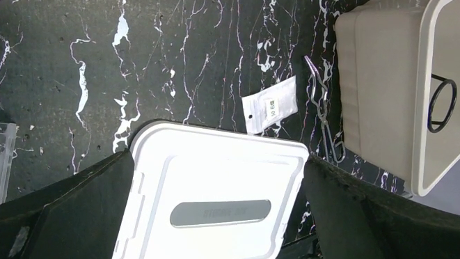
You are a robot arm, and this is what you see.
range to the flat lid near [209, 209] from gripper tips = 26 cm
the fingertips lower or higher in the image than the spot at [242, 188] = higher
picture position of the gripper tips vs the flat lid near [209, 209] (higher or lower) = higher
